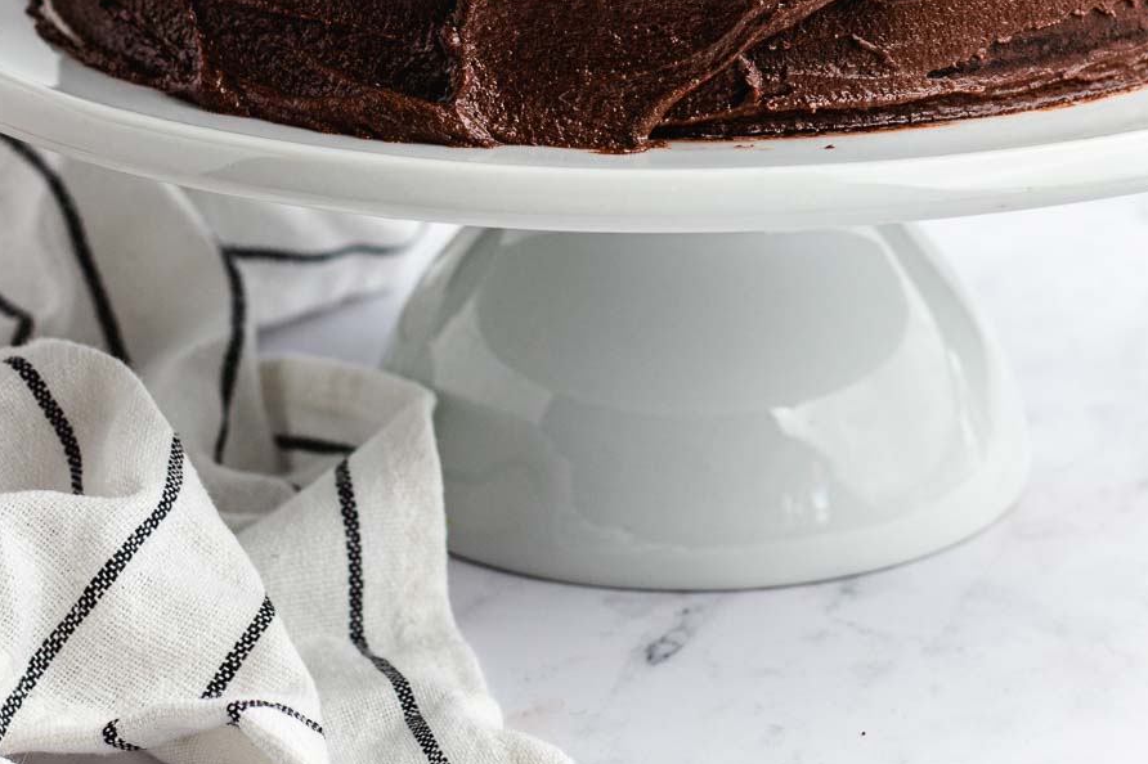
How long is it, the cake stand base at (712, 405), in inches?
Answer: My estimate is 4.6 inches.
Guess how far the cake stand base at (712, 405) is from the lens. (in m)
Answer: 0.700 meters.
